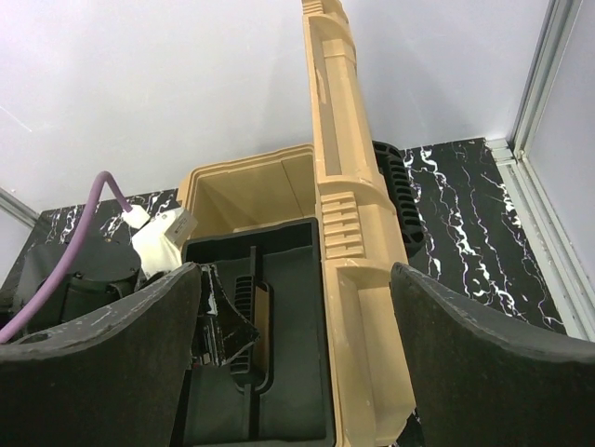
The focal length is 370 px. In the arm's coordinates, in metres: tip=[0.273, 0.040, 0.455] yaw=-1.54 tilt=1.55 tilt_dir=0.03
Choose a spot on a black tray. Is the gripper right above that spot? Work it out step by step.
Black tray: pixel (296, 414)
Where the gripper would land: (376, 423)
Gap right in the image ≈ -0.089 m
Gap up in the image ≈ 0.015 m
Image right, in the arm's axes = (cos(yaw), sin(yaw)) = (cos(-1.54), sin(-1.54)) = (0.031, -1.000)
Image up, in the arm's axes = (-sin(yaw), cos(yaw)) = (1.000, 0.031)
Move = gap right × image right + gap up × image up = -0.089 × (0.031, -1.000) + 0.015 × (1.000, 0.031) = (0.012, 0.089) m
Target = tip + move = (0.273, 0.040) + (0.012, 0.089) = (0.285, 0.129) m
Distance to move = √(0.012² + 0.089²) = 0.090 m
Lined up (within 0.02 m)? 0.090 ≥ 0.02, so no
